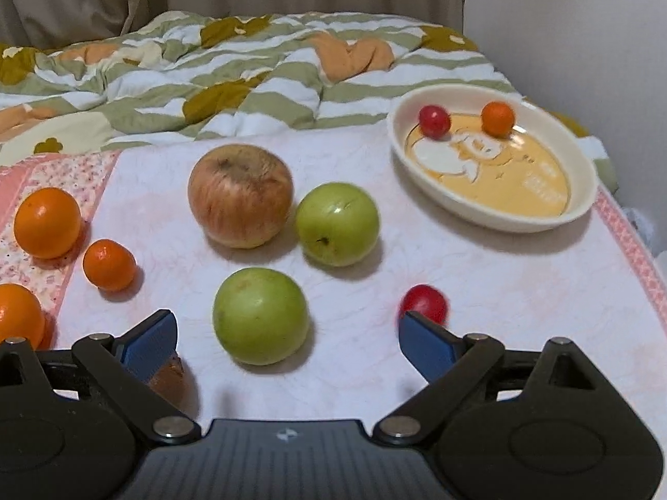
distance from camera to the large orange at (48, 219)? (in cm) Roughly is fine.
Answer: Around 25 centimetres.
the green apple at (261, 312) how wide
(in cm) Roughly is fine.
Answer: Around 5 centimetres.
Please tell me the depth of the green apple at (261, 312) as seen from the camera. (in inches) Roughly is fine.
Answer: Around 7 inches.
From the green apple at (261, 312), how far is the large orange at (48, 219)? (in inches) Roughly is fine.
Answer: Around 7 inches.
